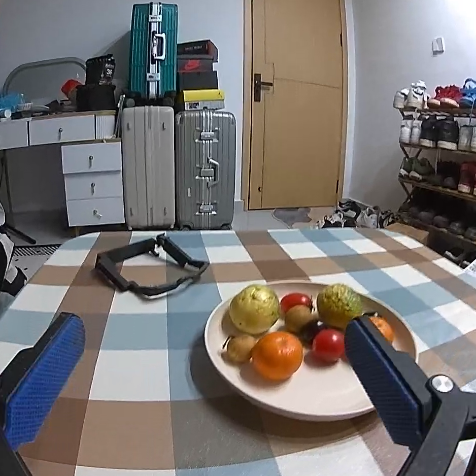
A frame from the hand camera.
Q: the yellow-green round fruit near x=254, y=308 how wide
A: Something like 5.5 cm.
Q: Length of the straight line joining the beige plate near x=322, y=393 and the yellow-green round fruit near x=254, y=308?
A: ~11.3 cm
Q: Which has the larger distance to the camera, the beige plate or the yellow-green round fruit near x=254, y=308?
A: The yellow-green round fruit is further away.
